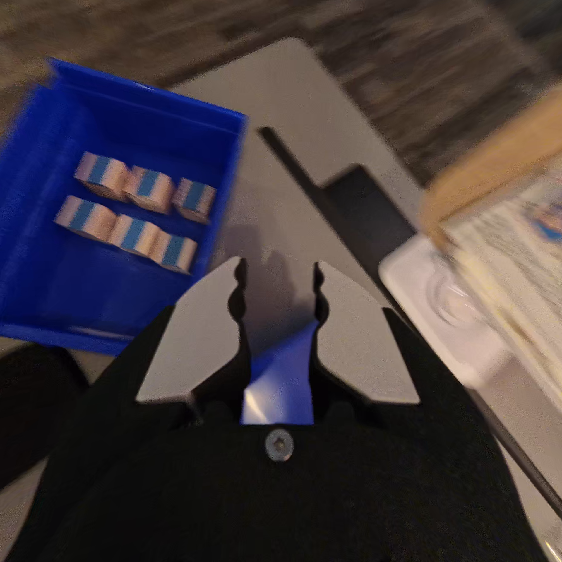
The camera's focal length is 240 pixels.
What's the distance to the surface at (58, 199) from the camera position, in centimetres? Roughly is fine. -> That's 29 cm.
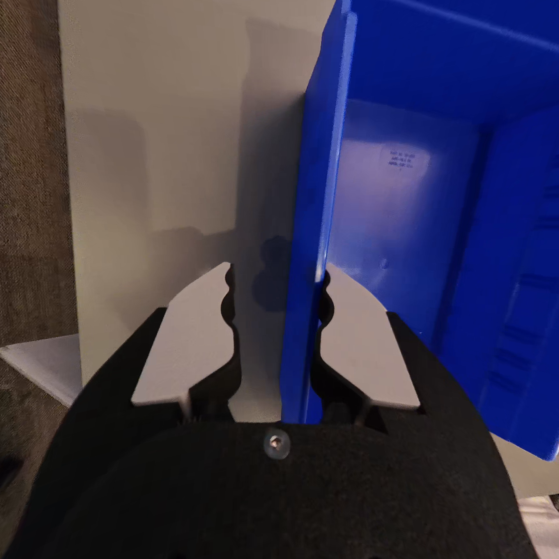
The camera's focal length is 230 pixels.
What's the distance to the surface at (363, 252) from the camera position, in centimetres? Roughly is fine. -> That's 22 cm.
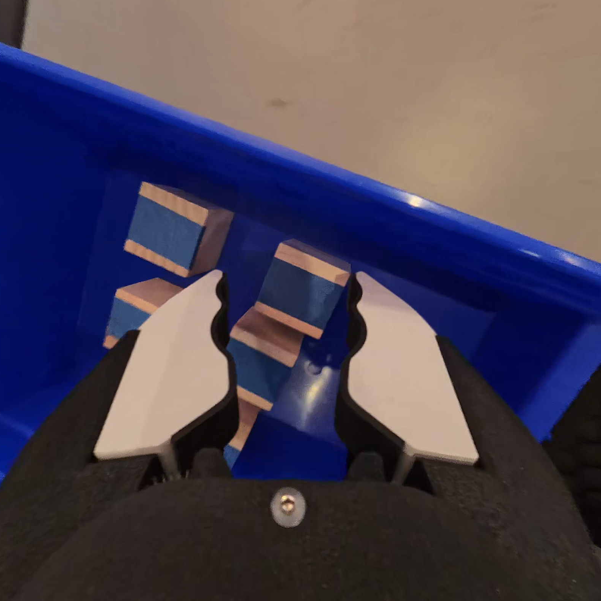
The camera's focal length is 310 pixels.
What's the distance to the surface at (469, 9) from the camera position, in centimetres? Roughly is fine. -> That's 15 cm.
